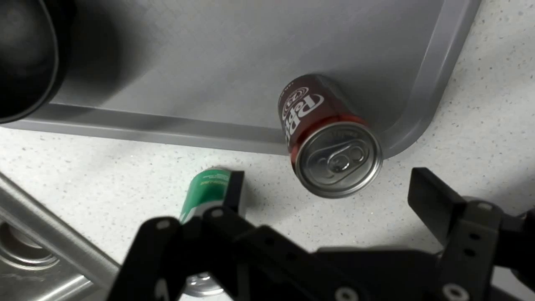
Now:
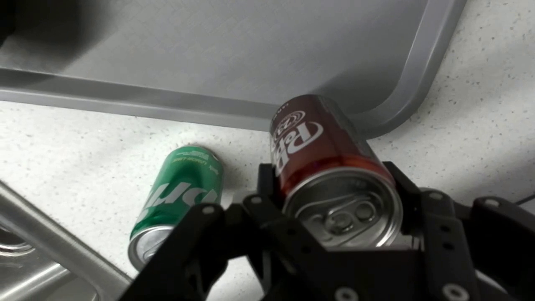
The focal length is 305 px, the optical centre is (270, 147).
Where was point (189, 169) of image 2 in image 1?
[215, 192]
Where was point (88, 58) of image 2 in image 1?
[125, 93]
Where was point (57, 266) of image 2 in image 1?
[80, 278]
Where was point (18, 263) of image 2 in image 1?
[40, 277]
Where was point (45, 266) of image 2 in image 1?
[66, 280]
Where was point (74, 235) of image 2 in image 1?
[103, 252]
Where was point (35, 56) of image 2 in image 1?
[78, 92]
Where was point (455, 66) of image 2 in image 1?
[457, 93]
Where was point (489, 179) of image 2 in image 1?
[491, 194]
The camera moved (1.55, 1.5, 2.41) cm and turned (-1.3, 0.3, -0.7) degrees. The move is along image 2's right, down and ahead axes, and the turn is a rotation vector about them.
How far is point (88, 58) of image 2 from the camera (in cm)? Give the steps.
Match in image 1: (125, 93)
Lens distortion: small
Without the rotation = (125, 93) rotated by (1.3, -0.3, 0.7) degrees = (123, 84)
Shift in x = 123 - 88 = 35 px
Pixels from centre = 123 - 270 = -147 px
Depth = (focal length × move right - pixels from centre × move ahead) / shift = (305 × 1.55 - (-147) × 2.41) / 35 = (472.75 - (-354.27)) / 35 = 827.02 / 35 = 23.6 cm
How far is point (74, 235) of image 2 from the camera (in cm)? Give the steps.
Match in image 1: (103, 252)
Lens distortion: small
Without the rotation = (103, 252) rotated by (1.3, -0.3, 0.7) degrees = (101, 243)
Shift in x = 101 - 74 = 27 px
Pixels from centre = 101 - 270 = -169 px
Depth = (focal length × move right - pixels from centre × move ahead) / shift = (305 × 1.55 - (-169) × 2.41) / 27 = (472.75 - (-407.29)) / 27 = 880.04 / 27 = 32.6 cm
